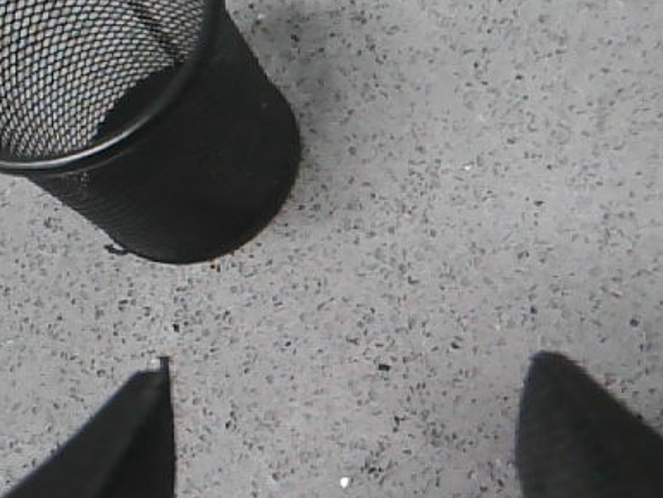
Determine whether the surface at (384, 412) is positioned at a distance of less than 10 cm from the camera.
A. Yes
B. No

B

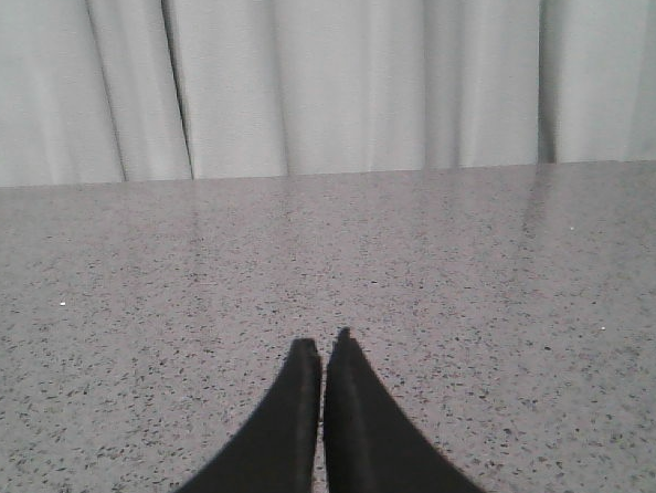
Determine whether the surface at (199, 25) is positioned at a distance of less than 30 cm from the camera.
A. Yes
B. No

B

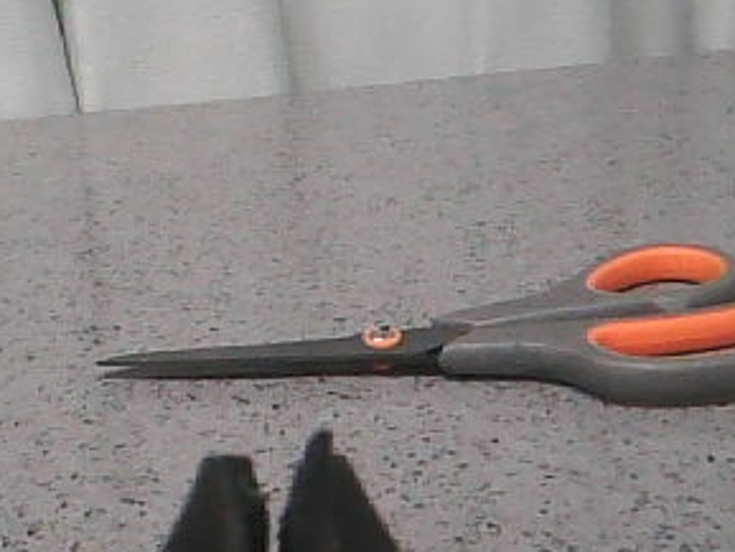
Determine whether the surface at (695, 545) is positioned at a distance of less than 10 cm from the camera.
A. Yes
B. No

B

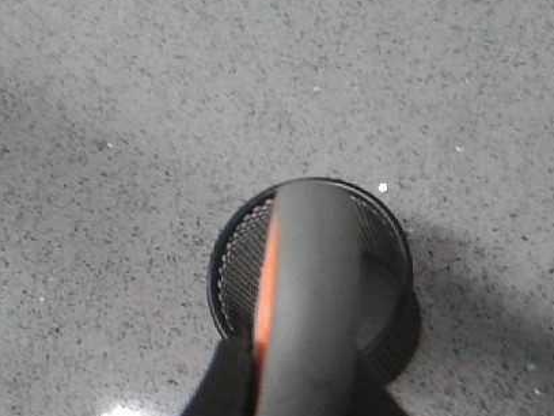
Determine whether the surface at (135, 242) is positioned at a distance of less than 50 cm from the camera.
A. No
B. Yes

B

